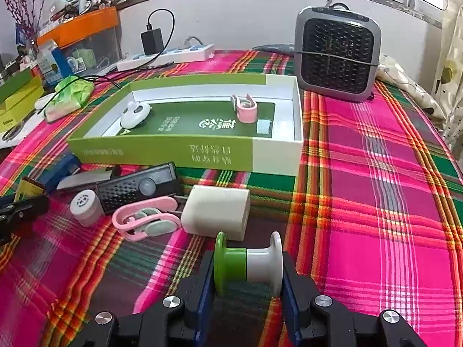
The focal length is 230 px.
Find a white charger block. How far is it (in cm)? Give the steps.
Pixel: (213, 210)
Edge pixels: (184, 207), (248, 215)
Span in pixels = sqrt((248 - 184)^2 + (215 - 207)^2) = 64 px
Physical span ≈ 4.1 cm
Distance = focal length * physical span / span in pixels = 230 * 4.1 / 64 = 14.7 cm
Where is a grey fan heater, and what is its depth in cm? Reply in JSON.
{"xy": [337, 44], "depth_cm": 22.3}
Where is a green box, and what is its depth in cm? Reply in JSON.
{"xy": [209, 138], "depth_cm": 16.6}
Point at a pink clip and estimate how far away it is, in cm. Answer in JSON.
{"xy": [246, 108], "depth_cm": 22.4}
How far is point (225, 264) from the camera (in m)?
0.101
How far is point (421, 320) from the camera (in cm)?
9.9
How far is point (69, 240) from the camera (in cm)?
14.9
